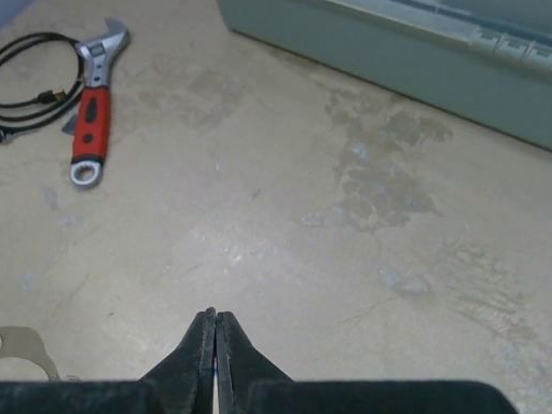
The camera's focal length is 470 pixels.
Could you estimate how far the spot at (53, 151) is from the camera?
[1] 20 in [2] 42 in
1
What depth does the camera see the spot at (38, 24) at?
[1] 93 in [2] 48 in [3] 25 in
3
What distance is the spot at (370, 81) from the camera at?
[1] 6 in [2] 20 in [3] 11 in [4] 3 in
2
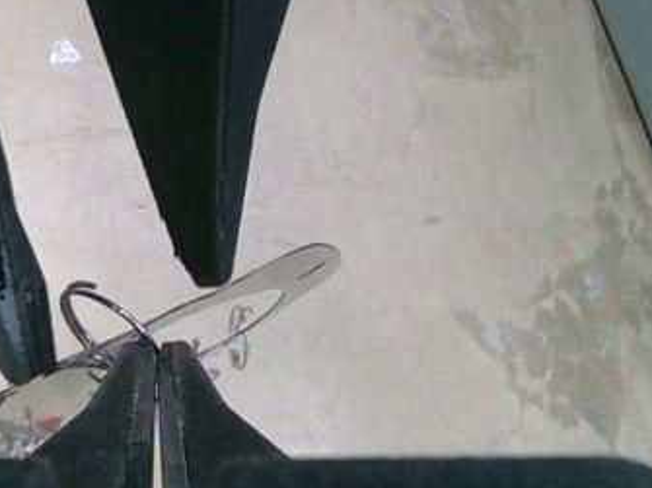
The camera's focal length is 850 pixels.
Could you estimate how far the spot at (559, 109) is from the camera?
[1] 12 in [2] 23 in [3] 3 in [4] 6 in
2
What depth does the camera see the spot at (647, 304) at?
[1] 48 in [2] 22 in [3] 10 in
2
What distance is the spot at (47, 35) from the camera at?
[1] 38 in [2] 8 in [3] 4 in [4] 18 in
4
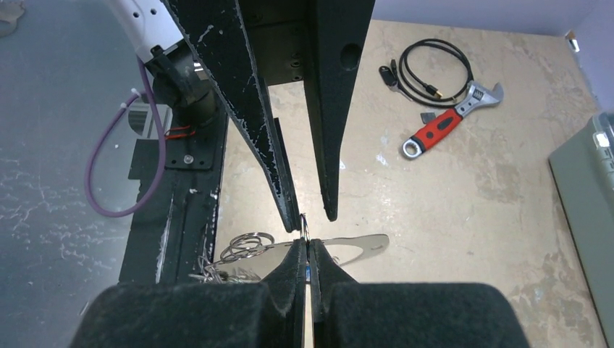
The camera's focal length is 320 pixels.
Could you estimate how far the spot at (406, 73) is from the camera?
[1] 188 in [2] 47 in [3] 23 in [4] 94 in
3
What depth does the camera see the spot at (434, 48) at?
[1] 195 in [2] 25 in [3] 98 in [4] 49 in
2
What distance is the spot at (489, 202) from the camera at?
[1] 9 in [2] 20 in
2
